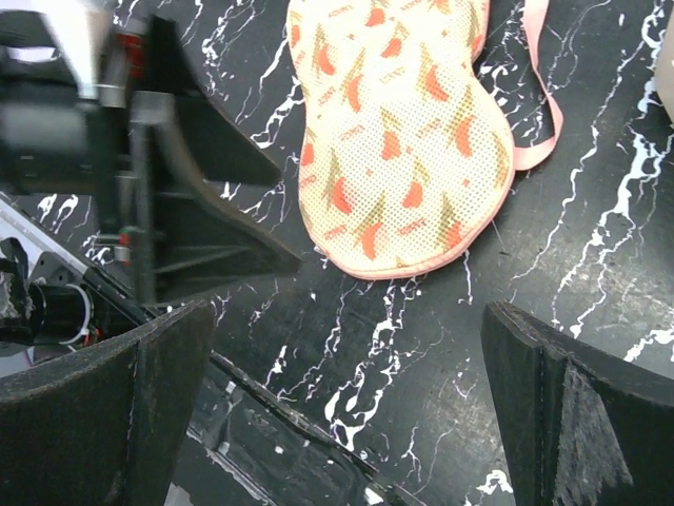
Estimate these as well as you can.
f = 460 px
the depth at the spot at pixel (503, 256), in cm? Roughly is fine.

Roughly 35cm.

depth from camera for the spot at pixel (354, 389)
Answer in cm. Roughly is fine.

39cm, roughly.

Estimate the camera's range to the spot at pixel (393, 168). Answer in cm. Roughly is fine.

36cm, roughly.

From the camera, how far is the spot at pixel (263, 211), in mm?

Depth: 454mm.

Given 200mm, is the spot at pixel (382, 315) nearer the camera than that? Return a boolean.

false

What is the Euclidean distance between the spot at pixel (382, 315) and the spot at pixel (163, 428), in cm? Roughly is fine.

Roughly 29cm.

